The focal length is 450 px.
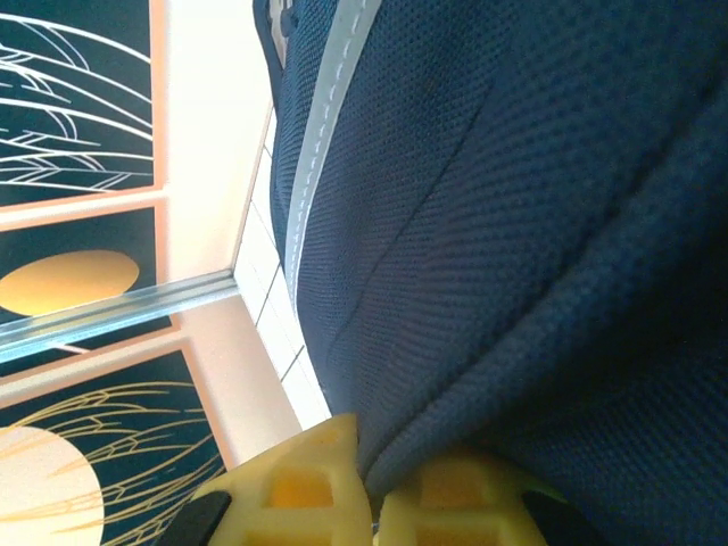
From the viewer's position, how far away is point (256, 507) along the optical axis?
0.198ft

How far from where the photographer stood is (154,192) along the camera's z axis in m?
0.56

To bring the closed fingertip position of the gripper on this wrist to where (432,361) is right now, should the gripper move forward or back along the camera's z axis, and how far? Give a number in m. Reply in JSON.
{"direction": "back", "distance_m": 0.029}

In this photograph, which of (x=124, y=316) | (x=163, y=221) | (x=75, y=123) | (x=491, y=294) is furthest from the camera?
(x=124, y=316)

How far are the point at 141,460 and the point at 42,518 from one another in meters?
0.13

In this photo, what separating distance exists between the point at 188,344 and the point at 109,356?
0.389 feet

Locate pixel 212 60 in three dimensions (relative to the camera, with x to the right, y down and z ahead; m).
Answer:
(-0.147, -0.210, 0.432)

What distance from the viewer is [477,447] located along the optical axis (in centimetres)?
7.4

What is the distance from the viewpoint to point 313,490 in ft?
0.23

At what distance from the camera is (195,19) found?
1.283 feet

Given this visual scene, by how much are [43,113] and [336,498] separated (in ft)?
1.59

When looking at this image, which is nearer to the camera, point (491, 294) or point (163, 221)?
point (491, 294)

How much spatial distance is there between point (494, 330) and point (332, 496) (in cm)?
3.4

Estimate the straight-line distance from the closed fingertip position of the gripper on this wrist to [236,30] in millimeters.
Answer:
434

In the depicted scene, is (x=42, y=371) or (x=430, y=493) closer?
(x=430, y=493)

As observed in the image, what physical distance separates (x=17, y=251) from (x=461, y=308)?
64.3cm

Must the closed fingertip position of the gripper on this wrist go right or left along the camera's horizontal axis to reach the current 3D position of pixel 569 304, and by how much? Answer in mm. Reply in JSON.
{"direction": "right", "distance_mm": 21}

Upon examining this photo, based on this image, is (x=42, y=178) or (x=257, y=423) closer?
(x=42, y=178)

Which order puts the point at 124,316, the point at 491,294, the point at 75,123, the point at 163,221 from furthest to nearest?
1. the point at 124,316
2. the point at 163,221
3. the point at 75,123
4. the point at 491,294

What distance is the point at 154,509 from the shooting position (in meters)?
0.63

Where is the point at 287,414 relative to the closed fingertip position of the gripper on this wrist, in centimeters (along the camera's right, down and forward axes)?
(-12.6, 18.7, 63.2)

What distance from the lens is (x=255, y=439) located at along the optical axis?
722 millimetres

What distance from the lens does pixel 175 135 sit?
494 millimetres

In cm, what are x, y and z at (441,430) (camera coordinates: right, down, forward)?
(1.1, 2.1, 6.3)

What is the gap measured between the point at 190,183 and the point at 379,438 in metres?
0.57

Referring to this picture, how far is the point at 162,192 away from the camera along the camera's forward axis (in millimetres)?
564

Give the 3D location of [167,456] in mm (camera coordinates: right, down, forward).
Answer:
(-294, 268, 669)
